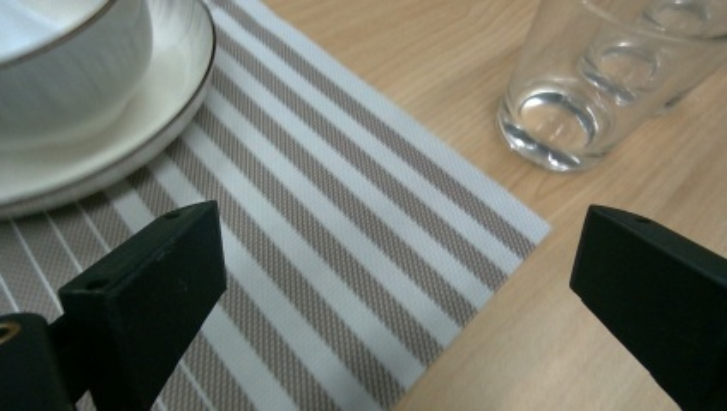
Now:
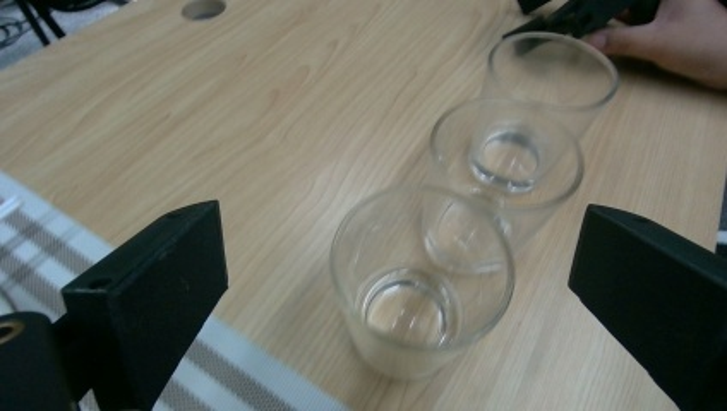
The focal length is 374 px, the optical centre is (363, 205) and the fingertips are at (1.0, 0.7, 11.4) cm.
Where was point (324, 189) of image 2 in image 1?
[480, 16]
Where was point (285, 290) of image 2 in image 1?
[434, 79]
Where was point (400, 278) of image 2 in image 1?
[553, 89]
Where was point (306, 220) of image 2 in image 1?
[459, 34]
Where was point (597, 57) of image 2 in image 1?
out of view
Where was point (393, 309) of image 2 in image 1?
[542, 114]
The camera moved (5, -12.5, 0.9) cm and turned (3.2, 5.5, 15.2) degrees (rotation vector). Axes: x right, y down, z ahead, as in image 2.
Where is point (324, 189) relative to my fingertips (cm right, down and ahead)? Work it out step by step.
Same point in image 1: (480, 16)
Lens distortion: small
With the camera's turn undone = (480, 16) rotated by (-3.2, -5.5, -15.2) degrees = (391, 26)
Disparity in y = 26 − 189 = -163 px
Pixels from centre = 26 − 205 = -179 px
Depth = (focal length × move down − pixels from centre × move ahead) / disparity = (374 × (-12.5) − (-179) × 0.9) / (-163) = (-4675 − (-161.1)) / (-163) = -4513.9 / (-163) = 27.7 cm
Right of the camera = (x − centre x) × depth / focal length = (324 − 363) × 27.7 / 374 = -2.9 cm
Down from the camera = (y − centre y) × depth / focal length = (189 − 205) × 27.7 / 374 = -1.2 cm
From the fingertips = (right, down, depth) − fingertips = (-2.9, -1.2, 27.7) − (1.0, 0.7, 11.4) = (-3.9, -1.9, 16.3) cm
Between the fingers? no
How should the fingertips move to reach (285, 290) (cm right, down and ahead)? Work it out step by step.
Same point in image 1: (434, 79)
Lens distortion: small
With the camera's turn undone = (434, 79) rotated by (-3.2, -5.5, -15.2) degrees = (365, 94)
Disparity in y = 94 − 290 = -196 px
Pixels from centre = 94 − 205 = -111 px
Depth = (focal length × move down − pixels from centre × move ahead) / disparity = (374 × (-12.5) − (-111) × 0.9) / (-196) = (-4675 − (-99.9)) / (-196) = -4575.1 / (-196) = 23.3 cm
Right of the camera = (x − centre x) × depth / focal length = (285 − 363) × 23.3 / 374 = -4.9 cm
Down from the camera = (y − centre y) × depth / focal length = (290 − 205) × 23.3 / 374 = 5.3 cm
From the fingertips = (right, down, depth) − fingertips = (-4.9, 5.3, 23.3) − (1.0, 0.7, 11.4) = (-5.9, 4.6, 11.9) cm
Between the fingers? no
